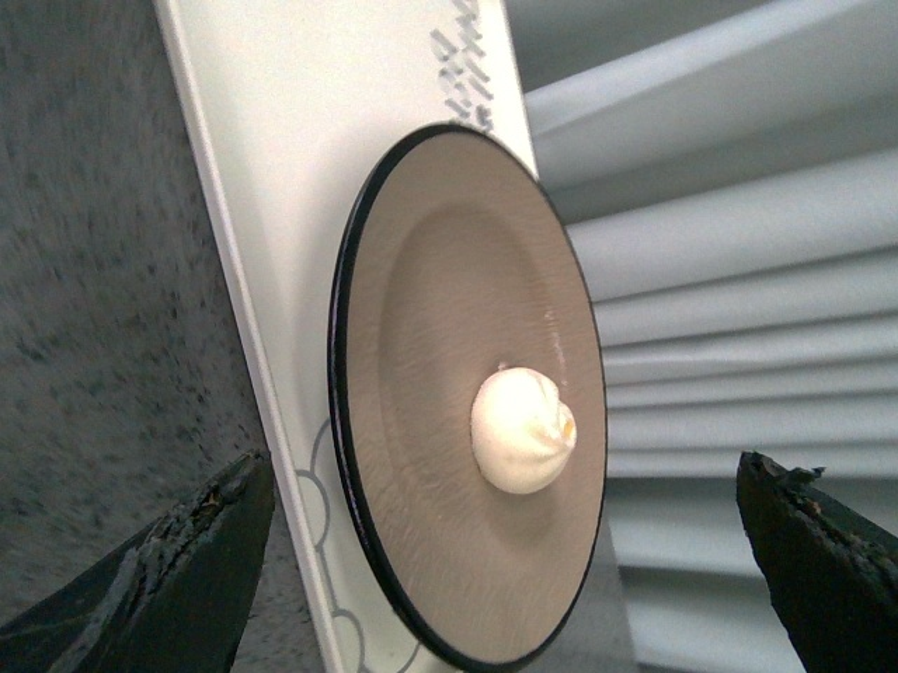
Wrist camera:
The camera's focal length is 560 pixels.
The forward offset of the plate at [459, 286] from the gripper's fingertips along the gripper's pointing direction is 16 centimeters.
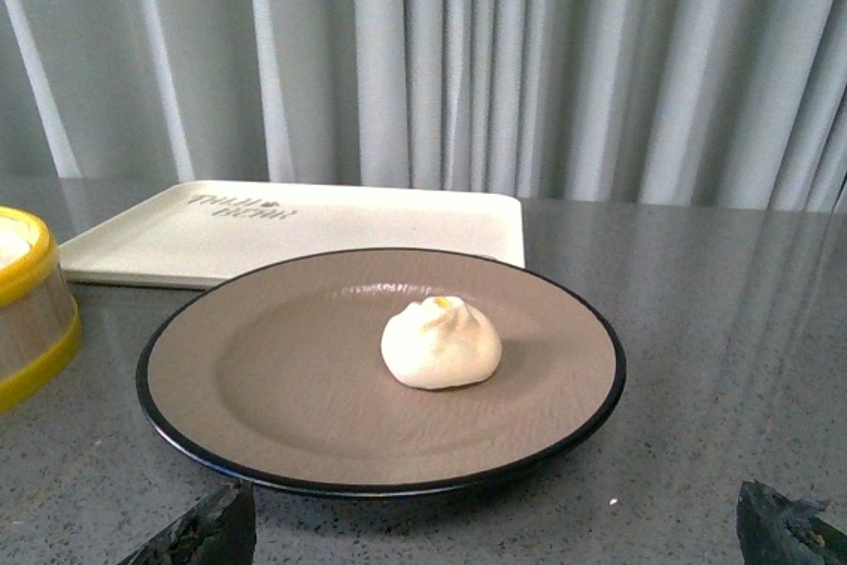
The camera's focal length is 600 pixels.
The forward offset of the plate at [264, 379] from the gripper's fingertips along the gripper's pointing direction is 17 centimeters.
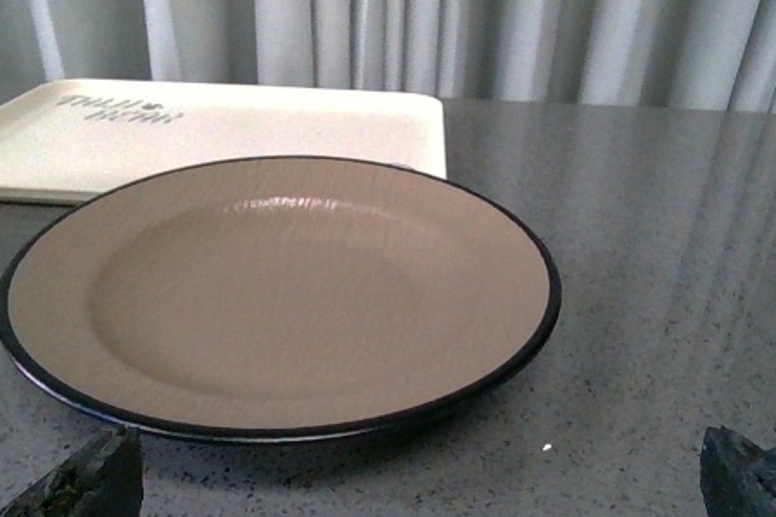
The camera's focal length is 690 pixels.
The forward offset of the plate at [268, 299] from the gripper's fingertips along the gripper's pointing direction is 19 centimeters.
